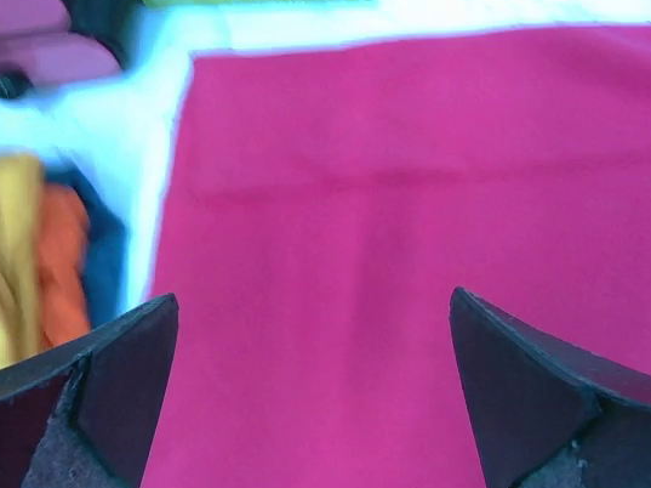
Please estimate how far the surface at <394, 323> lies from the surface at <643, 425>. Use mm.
236
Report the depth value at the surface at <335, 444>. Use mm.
285
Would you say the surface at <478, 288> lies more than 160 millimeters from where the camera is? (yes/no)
Yes
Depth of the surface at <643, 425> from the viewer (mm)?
62
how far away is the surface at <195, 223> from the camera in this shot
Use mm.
342
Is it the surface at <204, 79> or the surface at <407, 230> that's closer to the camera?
surface at <407, 230>
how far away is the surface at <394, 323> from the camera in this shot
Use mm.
298
